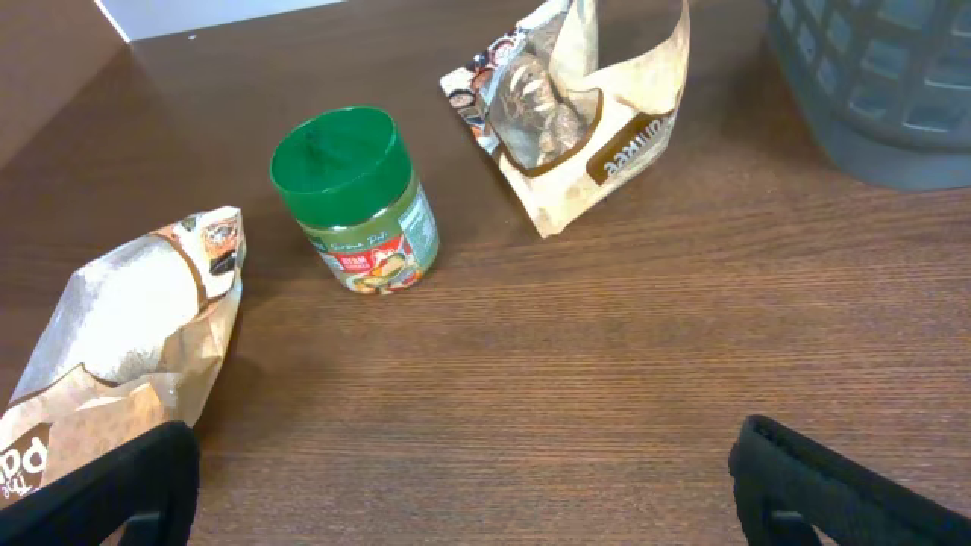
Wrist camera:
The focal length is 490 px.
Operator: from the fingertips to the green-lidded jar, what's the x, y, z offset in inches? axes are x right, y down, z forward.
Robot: (-2.6, -3.2, 5.3)
